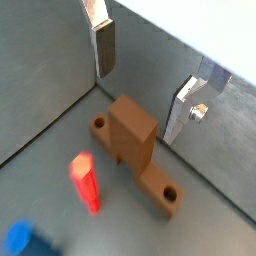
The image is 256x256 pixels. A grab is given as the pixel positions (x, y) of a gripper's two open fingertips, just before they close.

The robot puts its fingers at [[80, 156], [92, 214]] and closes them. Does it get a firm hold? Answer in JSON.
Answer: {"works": true}

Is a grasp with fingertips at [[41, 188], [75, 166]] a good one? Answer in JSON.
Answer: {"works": false, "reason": "slips"}

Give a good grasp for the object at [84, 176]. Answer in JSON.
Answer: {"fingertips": [[69, 193], [103, 172]]}

